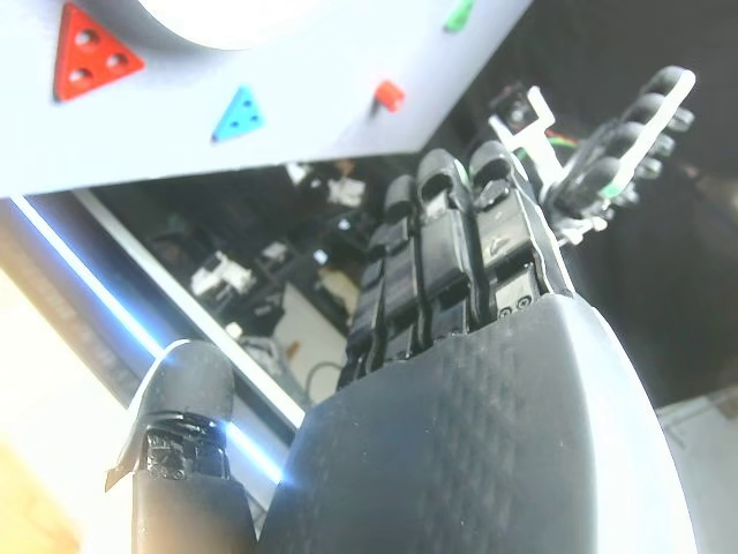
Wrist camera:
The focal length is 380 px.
**Question:** Quick one: depth of the surface at (457, 120)?
A. 54.4 centimetres
B. 83.6 centimetres
**Answer:** B

**Question:** Camera-to-surface at (44, 413) range?
A. 118.2 centimetres
B. 40.3 centimetres
C. 69.0 centimetres
**Answer:** B

**Question:** How much extra depth does the surface at (152, 316) have over the surface at (197, 74)?
A. 10.8 centimetres
B. 22.6 centimetres
C. 5.2 centimetres
**Answer:** B

**Question:** Estimate the real-world distance between the surface at (31, 88) and the surface at (44, 413).
A. 36.4 centimetres
B. 78.0 centimetres
**Answer:** A

**Question:** Which is closer to the camera if you compare the surface at (112, 426) and the surface at (31, 88)?
A. the surface at (112, 426)
B. the surface at (31, 88)
**Answer:** B

